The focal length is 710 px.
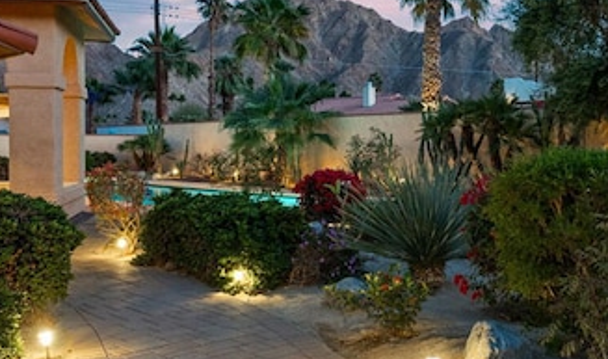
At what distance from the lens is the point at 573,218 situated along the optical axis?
5.49 metres

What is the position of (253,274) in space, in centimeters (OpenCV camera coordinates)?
(-56, 107, 821)

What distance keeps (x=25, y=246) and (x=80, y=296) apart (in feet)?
5.60

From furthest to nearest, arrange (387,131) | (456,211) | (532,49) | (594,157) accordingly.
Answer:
(387,131), (532,49), (456,211), (594,157)

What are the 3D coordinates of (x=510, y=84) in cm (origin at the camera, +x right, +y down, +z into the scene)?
(1048, -481, 3535)

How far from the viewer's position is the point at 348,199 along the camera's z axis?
9.78 m

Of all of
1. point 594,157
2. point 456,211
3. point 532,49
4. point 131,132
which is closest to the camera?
point 594,157

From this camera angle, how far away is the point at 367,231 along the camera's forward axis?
26.6 feet

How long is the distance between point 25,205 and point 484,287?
14.2 feet

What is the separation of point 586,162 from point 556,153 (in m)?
0.30

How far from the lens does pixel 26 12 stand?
13025 millimetres

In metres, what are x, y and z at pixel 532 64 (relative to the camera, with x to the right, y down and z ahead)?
(5.24, -2.64, 15.91)

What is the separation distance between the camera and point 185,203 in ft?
31.3

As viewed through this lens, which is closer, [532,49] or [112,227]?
[112,227]

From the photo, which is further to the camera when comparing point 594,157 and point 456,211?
point 456,211

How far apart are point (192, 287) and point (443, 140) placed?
9.70 m

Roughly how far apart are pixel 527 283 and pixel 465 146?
1104 cm

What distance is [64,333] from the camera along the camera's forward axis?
6.59 metres

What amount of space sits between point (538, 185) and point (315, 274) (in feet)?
11.7

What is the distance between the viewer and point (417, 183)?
7960 mm

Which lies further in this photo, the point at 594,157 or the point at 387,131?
the point at 387,131

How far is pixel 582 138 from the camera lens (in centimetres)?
1480

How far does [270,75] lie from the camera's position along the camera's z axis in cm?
2580
